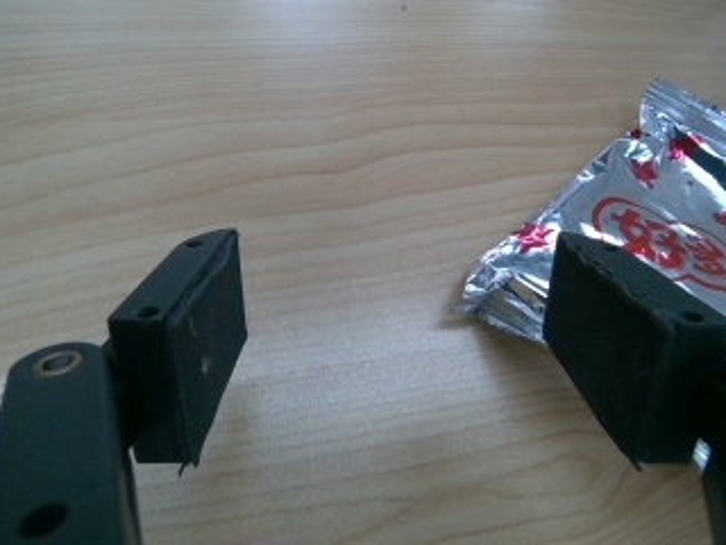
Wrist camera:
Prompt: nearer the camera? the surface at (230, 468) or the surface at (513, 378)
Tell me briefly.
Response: The surface at (230, 468) is in front.

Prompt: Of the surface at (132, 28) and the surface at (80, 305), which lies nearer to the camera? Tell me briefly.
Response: The surface at (80, 305) is in front.

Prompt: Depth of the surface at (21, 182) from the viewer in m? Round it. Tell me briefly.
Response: I'd say 0.15 m.

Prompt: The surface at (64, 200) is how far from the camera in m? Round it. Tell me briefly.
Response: Roughly 0.15 m from the viewpoint.

